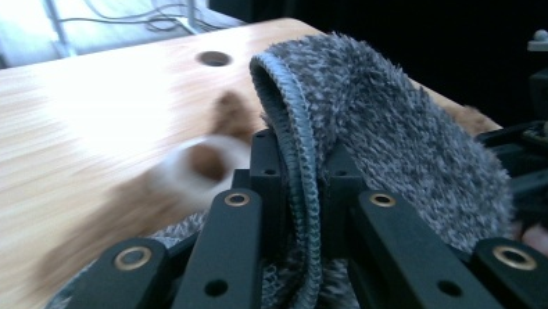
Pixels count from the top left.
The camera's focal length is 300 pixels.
What depth would a depth sensor at the camera report for the point at (x=21, y=263)?
1) 0.09 meters
2) 0.13 meters
3) 0.20 meters
3
I wonder if the cloth located at (x=389, y=139) is further away from the camera than the point at (x=181, y=124).
1) Yes
2) No
2
How distant is the cloth located at (x=389, y=139) from the point at (x=21, y=263)?
1) 0.16 meters
2) 0.24 meters
2
Which is closest to the camera between the point at (x=89, y=93) and the point at (x=301, y=146)?
1) the point at (x=89, y=93)
2) the point at (x=301, y=146)
2
From this vantage point, how far off is the point at (x=169, y=51)?
1) 0.92 meters
2) 0.45 meters
3) 0.22 meters
2
